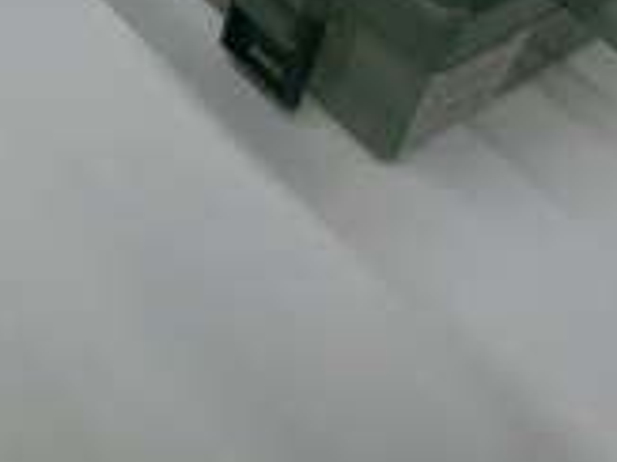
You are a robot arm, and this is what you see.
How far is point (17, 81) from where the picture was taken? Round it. 19 centimeters
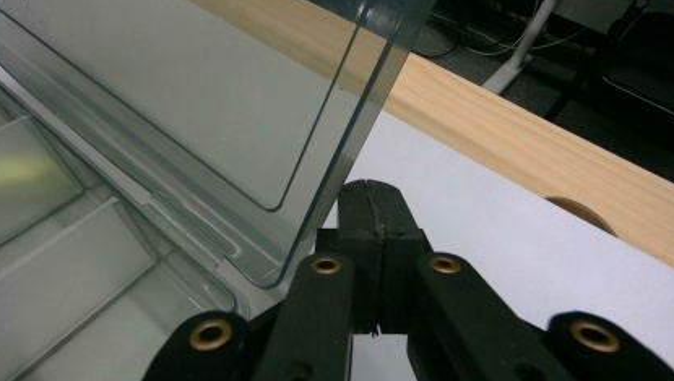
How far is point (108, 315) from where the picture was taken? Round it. 12 centimeters
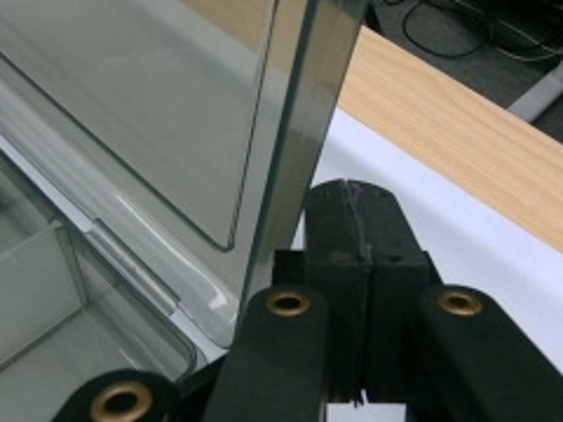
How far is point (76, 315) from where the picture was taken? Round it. 15 centimeters
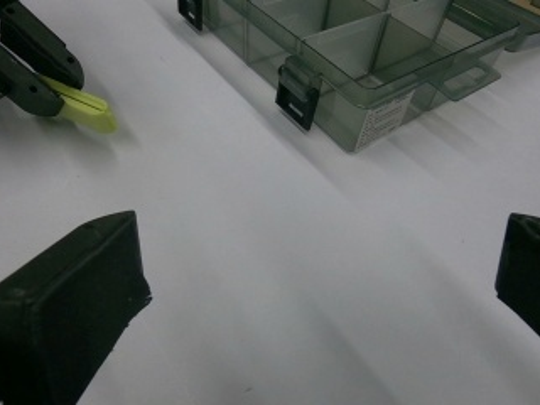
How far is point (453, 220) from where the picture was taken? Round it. 17 centimeters
